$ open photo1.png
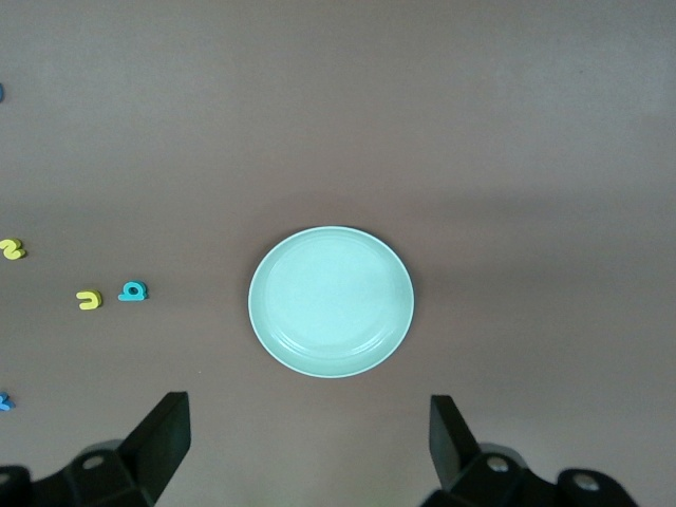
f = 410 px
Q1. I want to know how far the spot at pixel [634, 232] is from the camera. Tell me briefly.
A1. 0.497 m, roughly.

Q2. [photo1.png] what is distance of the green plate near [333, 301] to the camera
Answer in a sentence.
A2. I'd estimate 0.512 m.

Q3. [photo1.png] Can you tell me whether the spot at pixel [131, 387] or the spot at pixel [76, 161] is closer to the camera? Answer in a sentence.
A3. It's the spot at pixel [76, 161].

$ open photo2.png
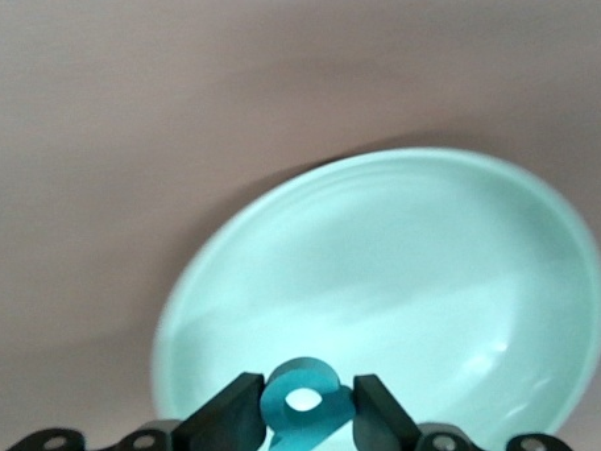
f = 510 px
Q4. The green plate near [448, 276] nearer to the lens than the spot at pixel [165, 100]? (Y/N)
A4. N

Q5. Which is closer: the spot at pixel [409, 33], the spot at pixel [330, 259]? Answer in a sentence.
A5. It looks like the spot at pixel [409, 33] is nearer.

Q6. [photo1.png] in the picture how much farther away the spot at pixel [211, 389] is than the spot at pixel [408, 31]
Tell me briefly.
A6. 0.125 m farther.

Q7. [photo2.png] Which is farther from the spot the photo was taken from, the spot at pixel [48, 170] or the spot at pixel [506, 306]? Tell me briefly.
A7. Looks like the spot at pixel [506, 306].

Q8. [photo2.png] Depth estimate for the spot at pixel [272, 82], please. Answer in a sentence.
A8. It's roughly 0.194 m from the lens.

